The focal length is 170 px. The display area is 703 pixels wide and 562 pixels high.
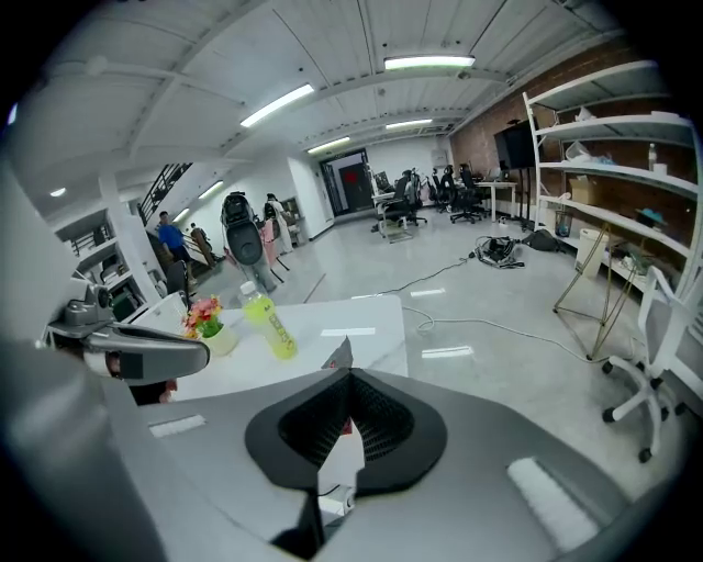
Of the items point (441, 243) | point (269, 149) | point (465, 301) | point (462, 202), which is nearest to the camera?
point (465, 301)

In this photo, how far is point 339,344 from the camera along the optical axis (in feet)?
1.378

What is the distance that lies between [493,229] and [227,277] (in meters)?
5.209

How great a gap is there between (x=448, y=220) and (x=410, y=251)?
6.706 ft

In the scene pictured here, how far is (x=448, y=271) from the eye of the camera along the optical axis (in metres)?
1.407

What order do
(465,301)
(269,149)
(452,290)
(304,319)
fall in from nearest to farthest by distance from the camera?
(304,319)
(465,301)
(452,290)
(269,149)

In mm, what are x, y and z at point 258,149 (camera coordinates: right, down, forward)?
(-2403, -3522, 3244)

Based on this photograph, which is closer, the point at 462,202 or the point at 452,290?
the point at 452,290

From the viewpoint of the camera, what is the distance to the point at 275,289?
205.2cm

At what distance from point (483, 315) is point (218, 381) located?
4.303 ft

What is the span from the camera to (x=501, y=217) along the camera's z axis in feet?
7.685

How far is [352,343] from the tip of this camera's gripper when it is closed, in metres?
0.319

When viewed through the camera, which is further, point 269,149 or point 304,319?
point 269,149

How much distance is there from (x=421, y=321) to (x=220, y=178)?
20.310 ft

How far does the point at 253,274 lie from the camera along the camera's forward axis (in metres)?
1.850

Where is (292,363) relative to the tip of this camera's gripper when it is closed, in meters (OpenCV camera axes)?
(-0.144, 0.147, 0.285)

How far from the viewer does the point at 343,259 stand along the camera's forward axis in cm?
237.5

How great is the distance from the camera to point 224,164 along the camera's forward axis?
3.187m

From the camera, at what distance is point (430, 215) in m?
3.972

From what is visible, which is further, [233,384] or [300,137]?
[300,137]

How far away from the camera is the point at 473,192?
106.73 inches

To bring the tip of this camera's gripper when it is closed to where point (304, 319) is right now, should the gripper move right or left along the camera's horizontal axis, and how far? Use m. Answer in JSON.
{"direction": "left", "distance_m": 0.152}

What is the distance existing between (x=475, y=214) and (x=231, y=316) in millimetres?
4294

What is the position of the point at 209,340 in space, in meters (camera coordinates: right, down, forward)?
(-0.470, 0.181, 0.434)

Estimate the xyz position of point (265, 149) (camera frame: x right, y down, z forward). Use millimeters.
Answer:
(-2277, -3591, 3357)

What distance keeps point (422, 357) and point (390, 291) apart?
673 mm

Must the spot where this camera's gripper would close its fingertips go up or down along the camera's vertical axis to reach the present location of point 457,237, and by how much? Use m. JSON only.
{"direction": "up", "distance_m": 0.755}
